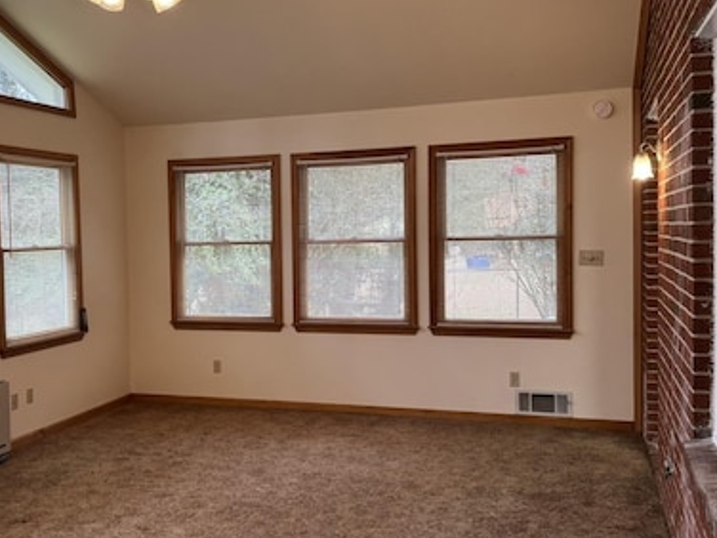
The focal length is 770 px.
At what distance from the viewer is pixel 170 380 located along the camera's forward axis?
6723mm

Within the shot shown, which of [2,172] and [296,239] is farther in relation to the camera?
[296,239]

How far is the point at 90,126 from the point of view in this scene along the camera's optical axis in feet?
20.2

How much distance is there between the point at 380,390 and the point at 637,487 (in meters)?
2.21

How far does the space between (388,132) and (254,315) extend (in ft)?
6.21

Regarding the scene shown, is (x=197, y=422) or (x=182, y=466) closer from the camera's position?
(x=182, y=466)

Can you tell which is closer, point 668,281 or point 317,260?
point 668,281

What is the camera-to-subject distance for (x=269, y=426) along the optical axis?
5.93 meters

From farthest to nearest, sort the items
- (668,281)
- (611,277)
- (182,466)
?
1. (611,277)
2. (182,466)
3. (668,281)

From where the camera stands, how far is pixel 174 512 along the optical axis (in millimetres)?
4086

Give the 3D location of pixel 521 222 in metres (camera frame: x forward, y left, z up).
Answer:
(6.01, -1.21, 0.35)

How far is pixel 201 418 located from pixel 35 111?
273 centimetres

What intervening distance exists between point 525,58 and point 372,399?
2.85 m

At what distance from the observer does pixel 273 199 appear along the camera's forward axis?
640 cm

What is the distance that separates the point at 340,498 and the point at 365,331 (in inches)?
82.6

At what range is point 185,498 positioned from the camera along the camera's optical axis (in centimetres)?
429

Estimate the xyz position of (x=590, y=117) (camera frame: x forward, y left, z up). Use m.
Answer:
(5.84, -1.66, 1.10)

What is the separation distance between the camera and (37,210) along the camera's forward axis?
5544 mm

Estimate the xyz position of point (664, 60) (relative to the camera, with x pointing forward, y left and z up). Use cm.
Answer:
(383, -142, 98)

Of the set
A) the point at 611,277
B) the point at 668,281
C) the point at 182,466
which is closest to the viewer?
the point at 668,281

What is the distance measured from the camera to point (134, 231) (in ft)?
22.1

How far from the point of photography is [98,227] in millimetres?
6268

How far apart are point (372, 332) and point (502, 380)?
105cm
